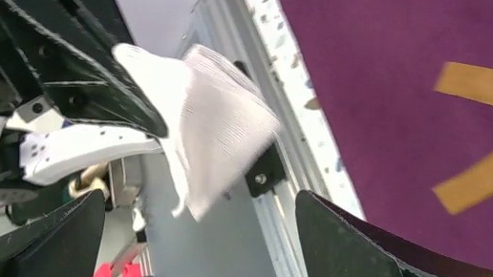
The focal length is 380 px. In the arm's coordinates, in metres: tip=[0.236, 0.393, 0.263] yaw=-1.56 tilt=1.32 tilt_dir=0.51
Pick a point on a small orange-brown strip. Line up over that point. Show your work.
Small orange-brown strip: at (473, 186)
Where the gripper would land: (199, 197)
Gap right in the picture ≈ -0.018 m (as if seen from straight overhead; perspective puts the point's pixel right of the landing spot)
Gap up in the picture ≈ 0.010 m
Picture right, in the arm's axes = (cos(yaw), sin(yaw)) = (cos(-1.56), sin(-1.56)) = (0.011, -1.000)
Picture up, in the arm's axes = (-sin(yaw), cos(yaw)) = (1.000, 0.011)
Move = gap right * picture right + gap up * picture up = -0.018 * (0.011, -1.000) + 0.010 * (1.000, 0.011) = (0.010, 0.018) m
New position = tip + move = (0.236, 0.393) + (0.010, 0.018) = (0.246, 0.411) m
Distance to move = sqrt(0.010^2 + 0.018^2) = 0.021 m
Already lined up (within 0.02 m)? 0.021 >= 0.02, so no
